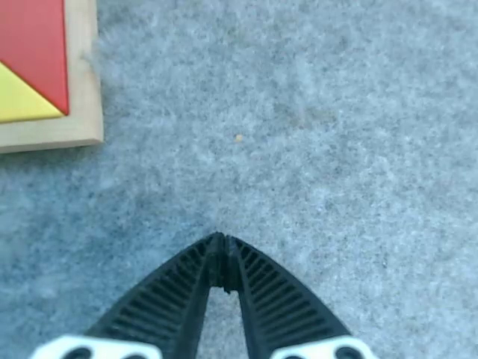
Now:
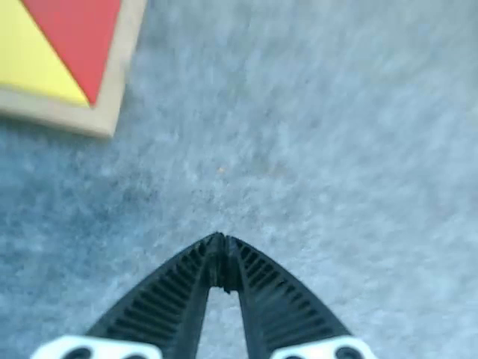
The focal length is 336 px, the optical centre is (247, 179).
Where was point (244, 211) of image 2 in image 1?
[283, 179]
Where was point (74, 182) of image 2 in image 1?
[78, 205]
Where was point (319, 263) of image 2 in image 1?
[399, 217]
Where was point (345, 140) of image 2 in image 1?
[389, 49]
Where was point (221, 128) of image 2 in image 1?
[223, 89]
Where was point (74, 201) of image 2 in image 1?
[84, 226]
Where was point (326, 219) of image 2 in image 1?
[393, 158]
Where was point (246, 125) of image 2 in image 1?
[252, 75]
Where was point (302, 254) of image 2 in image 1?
[374, 212]
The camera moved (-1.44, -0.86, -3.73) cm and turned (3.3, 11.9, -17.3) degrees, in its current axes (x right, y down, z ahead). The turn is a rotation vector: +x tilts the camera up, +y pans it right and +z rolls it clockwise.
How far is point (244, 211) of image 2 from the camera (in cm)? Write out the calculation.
Same point in image 1: (283, 179)
Lens distortion: small
Without the rotation = (283, 179) rotated by (-3.3, -11.9, 17.3) degrees = (209, 198)
Disparity in x = 209 - 244 = -35 px
Pixels from centre = 209 - 247 = -38 px
Depth = (focal length * move right - pixels from centre * move ahead) / disparity = (336 * (-1.44) - (-38) * (-3.73)) / (-35) = (-483.84 - 141.74) / (-35) = -625.58 / (-35) = 17.9 cm
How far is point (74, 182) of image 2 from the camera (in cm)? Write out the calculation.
Same point in image 1: (78, 205)
Lens distortion: small
Without the rotation = (78, 205) rotated by (-3.3, -11.9, 17.3) degrees = (-24, 159)
Disparity in x = -24 - 74 = -98 px
Pixels from centre = -24 - 247 = -271 px
Depth = (focal length * move right - pixels from centre * move ahead) / disparity = (336 * (-1.44) - (-271) * (-3.73)) / (-98) = (-483.84 - 1010.83) / (-98) = -1494.67 / (-98) = 15.3 cm
